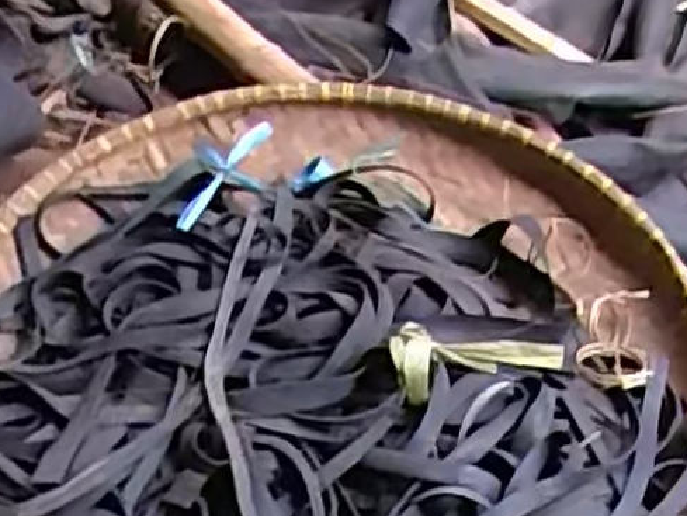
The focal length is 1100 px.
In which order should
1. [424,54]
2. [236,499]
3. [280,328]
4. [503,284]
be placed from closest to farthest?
1. [236,499]
2. [280,328]
3. [503,284]
4. [424,54]

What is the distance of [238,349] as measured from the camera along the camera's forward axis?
772mm

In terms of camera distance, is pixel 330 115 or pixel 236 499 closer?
pixel 236 499

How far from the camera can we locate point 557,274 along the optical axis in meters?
0.863

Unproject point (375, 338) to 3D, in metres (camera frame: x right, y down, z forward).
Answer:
(0.022, 0.055, 0.754)

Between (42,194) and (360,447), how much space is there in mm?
311

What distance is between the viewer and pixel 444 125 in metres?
0.915

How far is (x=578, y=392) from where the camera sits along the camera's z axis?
2.464 ft

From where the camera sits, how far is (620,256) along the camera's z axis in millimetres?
851

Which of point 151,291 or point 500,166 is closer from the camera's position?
point 151,291

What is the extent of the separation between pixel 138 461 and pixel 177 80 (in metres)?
0.441

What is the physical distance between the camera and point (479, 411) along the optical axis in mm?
731

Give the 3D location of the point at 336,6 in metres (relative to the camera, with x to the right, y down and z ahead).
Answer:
(-0.005, -0.243, 1.096)

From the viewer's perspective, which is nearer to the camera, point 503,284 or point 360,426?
point 360,426

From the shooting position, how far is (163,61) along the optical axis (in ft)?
3.405

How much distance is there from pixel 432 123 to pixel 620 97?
20.9cm

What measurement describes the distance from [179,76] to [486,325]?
0.422 metres

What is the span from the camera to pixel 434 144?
3.013ft

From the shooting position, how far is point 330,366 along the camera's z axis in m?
0.740

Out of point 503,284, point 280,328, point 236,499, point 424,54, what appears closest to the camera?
point 236,499

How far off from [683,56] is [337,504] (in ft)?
2.269

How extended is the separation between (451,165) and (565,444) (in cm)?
29.8

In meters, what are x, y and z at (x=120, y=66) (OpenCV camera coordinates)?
(-0.196, -0.169, 1.033)
